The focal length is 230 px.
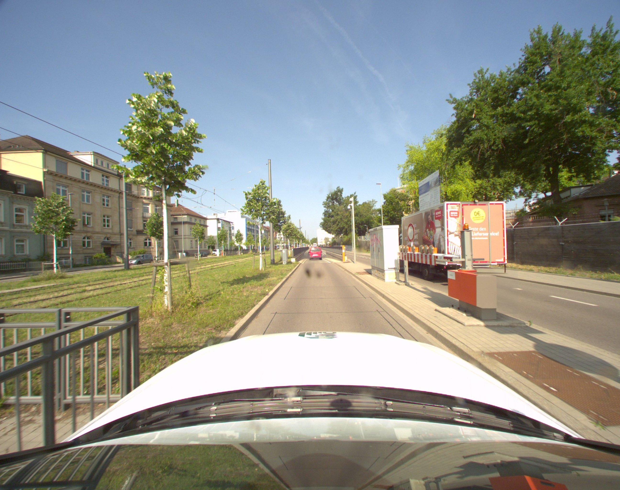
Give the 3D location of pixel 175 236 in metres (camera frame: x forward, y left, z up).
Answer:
(67.86, 40.74, 2.14)

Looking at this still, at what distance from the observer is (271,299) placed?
6894mm

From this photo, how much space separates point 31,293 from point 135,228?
4574 centimetres

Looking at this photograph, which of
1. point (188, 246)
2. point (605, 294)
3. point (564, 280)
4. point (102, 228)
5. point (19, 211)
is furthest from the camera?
point (188, 246)

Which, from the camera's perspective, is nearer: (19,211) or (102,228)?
(19,211)

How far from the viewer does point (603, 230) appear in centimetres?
936

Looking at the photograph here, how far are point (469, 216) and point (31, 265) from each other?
4415cm

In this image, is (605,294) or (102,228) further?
(102,228)

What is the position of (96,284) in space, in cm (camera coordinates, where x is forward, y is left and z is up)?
(1264, 1186, -218)

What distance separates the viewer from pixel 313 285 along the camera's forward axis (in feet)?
30.6

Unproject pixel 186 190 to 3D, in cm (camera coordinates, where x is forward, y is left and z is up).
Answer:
(582, 321, 132)

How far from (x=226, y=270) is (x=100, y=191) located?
4034 centimetres

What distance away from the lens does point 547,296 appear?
672 centimetres

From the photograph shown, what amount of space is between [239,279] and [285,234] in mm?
23864

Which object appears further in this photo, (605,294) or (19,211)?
(19,211)

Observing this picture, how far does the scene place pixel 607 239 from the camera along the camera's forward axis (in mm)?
9263

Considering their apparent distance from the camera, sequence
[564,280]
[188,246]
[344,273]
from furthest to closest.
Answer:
[188,246], [344,273], [564,280]

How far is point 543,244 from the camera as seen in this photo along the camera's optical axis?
465 inches

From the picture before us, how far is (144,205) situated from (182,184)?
2220 inches

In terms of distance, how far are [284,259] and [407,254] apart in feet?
47.7

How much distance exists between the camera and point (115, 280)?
1443 cm

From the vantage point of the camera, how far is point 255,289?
8266mm

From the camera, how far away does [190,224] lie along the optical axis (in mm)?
69262
